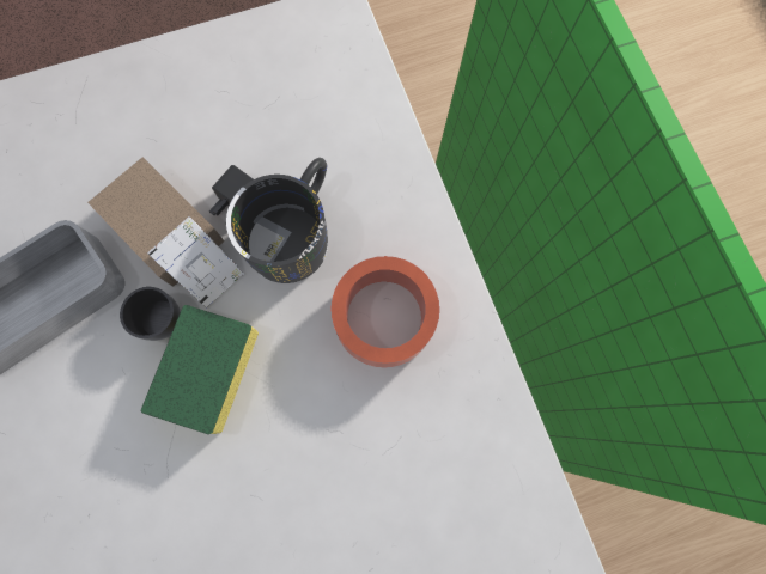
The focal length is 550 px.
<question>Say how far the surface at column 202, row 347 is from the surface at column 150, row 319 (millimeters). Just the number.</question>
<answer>83</answer>
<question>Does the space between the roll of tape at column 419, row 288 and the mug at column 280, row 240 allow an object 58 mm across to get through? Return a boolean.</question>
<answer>false</answer>
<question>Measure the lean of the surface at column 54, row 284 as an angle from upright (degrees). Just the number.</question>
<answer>90</answer>
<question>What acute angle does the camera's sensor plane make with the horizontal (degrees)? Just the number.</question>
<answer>14</answer>
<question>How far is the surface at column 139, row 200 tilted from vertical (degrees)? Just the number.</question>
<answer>90</answer>
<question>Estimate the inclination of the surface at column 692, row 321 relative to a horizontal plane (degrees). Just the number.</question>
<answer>90</answer>
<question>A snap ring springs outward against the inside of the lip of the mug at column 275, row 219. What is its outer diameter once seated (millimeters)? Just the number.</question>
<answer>82</answer>
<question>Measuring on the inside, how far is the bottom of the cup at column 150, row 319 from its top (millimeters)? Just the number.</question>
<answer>35</answer>
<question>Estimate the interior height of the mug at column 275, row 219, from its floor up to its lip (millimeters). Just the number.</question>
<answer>70</answer>
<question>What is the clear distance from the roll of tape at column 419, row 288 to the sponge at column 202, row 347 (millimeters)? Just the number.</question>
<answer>77</answer>
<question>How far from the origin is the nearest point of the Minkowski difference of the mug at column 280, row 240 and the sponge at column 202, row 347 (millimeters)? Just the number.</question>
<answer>52</answer>
